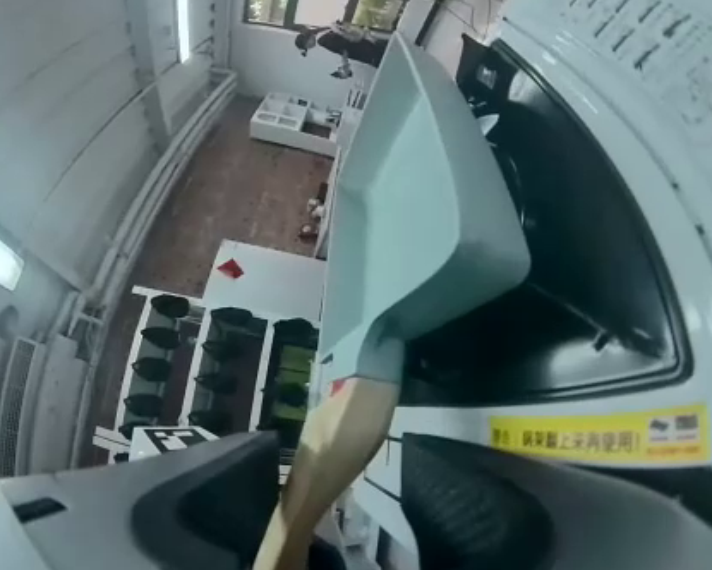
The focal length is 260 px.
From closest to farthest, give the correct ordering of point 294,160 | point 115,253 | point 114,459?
1. point 114,459
2. point 115,253
3. point 294,160

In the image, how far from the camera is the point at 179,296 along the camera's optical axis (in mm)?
1477

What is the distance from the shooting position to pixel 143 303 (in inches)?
77.30

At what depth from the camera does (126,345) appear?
5.733 ft

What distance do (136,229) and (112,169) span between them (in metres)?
0.70

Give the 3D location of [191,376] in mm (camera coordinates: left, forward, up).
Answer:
(997, 1332, -546)

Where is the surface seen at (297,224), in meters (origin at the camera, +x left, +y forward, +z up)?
(0.655, 2.879, 0.699)

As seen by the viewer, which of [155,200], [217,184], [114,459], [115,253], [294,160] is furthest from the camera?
[294,160]

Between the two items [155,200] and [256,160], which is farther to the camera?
[256,160]

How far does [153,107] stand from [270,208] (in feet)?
5.71

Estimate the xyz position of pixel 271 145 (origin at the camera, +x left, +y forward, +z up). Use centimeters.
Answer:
(112.5, 327.4, 194.8)

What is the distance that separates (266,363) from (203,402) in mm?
562

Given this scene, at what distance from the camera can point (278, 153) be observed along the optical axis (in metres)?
3.24

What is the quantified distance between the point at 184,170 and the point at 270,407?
292.4cm

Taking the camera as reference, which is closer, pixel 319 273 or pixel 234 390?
pixel 234 390

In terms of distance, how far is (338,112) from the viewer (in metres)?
3.55

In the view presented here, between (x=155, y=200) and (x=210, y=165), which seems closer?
(x=155, y=200)

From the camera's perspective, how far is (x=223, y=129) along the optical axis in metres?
3.13

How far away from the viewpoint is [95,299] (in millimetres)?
1545

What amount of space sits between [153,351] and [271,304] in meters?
0.93

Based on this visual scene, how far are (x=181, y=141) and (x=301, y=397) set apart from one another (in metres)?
3.02

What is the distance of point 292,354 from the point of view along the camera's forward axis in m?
1.82

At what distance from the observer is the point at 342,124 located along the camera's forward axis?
2976 mm
